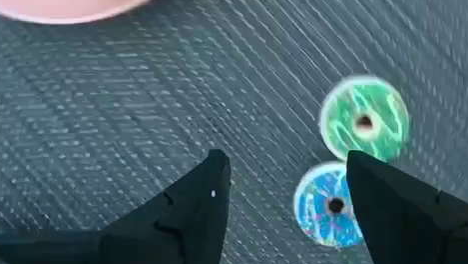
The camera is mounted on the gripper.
how far is the small green donut near (364,119) off the gripper centerline, left or right?
=> right: 4.6cm
pointing at the small blue donut near (322,205): required horizontal and vertical move
=> right: 2.5cm, down: 5.6cm
